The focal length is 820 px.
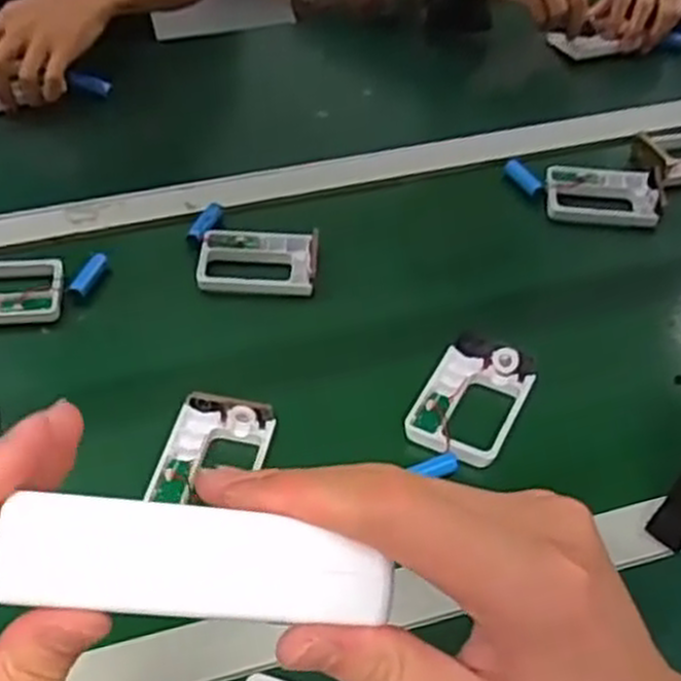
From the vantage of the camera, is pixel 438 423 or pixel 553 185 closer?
pixel 438 423

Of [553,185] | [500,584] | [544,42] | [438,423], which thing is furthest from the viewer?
[544,42]

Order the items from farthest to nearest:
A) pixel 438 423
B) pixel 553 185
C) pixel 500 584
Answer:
pixel 553 185, pixel 438 423, pixel 500 584

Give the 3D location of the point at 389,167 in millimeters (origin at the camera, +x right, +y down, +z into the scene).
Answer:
(44, -155, 844)

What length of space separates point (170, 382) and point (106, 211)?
0.20 metres

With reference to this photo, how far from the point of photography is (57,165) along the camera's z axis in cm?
86.8

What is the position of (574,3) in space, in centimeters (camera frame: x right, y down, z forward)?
(24.4, -34.0, 98.6)

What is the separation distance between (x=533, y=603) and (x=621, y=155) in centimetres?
80.0

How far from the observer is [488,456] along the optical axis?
565mm

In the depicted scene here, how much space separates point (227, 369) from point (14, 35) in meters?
0.43

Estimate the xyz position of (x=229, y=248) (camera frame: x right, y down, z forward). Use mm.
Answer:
(-97, -72, 735)

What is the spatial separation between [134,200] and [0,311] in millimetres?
173

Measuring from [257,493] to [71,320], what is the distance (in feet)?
1.71

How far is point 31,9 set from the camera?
2.892ft

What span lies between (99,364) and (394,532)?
0.52 m

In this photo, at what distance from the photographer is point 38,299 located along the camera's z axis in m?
0.68

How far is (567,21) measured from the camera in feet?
3.28

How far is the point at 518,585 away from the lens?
17.9 centimetres

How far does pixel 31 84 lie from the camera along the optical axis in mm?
873

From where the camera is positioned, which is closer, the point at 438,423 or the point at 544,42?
the point at 438,423

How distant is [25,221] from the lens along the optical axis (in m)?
0.77

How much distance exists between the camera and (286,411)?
0.69 m

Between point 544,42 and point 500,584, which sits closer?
point 500,584
